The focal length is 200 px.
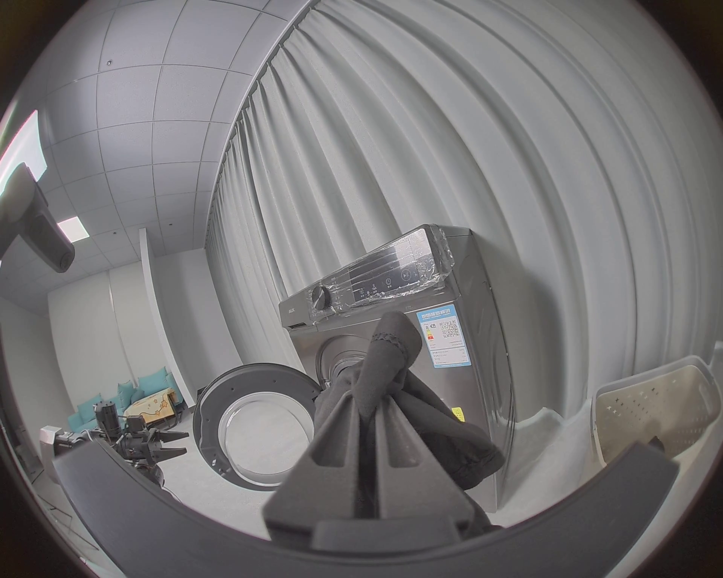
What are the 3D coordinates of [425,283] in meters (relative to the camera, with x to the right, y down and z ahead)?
(0.097, -0.009, 0.292)

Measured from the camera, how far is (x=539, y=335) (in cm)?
55.2

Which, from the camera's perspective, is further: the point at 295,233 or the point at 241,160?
the point at 241,160

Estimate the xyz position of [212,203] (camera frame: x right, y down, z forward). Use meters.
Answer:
(-2.440, -1.394, 2.557)

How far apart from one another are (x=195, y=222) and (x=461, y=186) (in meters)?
4.084

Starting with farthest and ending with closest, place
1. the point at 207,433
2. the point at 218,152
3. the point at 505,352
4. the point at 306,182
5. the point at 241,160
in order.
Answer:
the point at 218,152
the point at 241,160
the point at 306,182
the point at 505,352
the point at 207,433

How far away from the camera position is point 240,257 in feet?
6.422

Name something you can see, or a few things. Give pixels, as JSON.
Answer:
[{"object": "lit white ceiling panel", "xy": [72, 228]}]

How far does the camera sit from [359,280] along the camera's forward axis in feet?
1.274

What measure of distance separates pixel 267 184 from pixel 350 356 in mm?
1452

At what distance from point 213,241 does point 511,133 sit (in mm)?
4007

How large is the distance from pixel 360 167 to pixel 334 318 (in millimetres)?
773

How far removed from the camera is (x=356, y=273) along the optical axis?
0.392m

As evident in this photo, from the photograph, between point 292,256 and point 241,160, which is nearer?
point 292,256

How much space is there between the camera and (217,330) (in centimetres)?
337.5

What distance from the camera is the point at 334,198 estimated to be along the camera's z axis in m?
0.986

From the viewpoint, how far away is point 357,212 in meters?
0.928

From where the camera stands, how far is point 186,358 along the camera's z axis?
2819 mm
